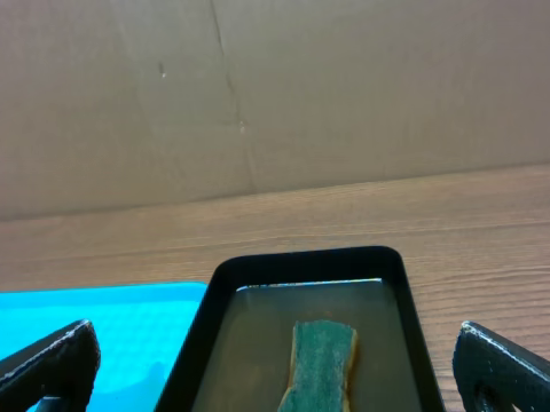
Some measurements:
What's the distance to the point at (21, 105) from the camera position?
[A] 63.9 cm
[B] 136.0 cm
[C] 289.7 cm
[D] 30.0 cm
[A] 63.9 cm
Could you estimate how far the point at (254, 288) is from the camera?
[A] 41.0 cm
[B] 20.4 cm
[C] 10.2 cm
[A] 41.0 cm
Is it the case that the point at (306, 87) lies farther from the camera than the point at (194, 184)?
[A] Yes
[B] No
[B] No
